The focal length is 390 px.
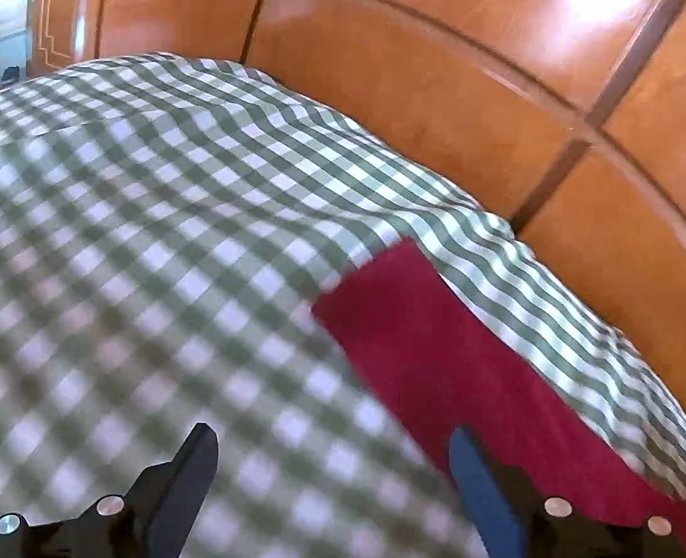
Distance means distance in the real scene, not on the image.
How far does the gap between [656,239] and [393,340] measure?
1.019ft

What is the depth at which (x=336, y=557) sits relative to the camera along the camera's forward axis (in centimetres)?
14.2

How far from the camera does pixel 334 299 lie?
23.6 cm

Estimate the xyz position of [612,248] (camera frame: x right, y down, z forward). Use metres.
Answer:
(0.280, -0.041, 0.332)

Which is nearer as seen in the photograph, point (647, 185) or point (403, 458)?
point (403, 458)

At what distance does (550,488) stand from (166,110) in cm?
41.6

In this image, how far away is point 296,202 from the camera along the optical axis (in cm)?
28.6

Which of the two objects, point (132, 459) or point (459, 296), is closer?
point (132, 459)

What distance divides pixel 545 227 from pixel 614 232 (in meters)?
0.078

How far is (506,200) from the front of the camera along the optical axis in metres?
0.379

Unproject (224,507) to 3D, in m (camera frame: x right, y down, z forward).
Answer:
(-0.052, 0.098, 0.141)

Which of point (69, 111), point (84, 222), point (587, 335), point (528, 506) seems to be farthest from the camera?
point (587, 335)

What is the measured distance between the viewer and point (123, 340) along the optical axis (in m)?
0.171

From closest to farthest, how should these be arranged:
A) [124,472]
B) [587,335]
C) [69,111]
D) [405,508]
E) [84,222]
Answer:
[124,472] → [405,508] → [84,222] → [69,111] → [587,335]

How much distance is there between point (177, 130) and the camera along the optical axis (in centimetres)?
29.0

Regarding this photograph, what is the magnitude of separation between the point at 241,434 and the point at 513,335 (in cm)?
21.6

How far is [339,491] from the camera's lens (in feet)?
0.543

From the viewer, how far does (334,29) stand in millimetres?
373

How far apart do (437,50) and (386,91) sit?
0.075 m

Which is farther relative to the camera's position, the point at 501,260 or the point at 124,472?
the point at 501,260

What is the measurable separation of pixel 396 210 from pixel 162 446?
251 millimetres

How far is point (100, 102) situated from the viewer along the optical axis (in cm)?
28.9

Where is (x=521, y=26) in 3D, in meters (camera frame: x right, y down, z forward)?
(0.168, -0.245, 0.280)
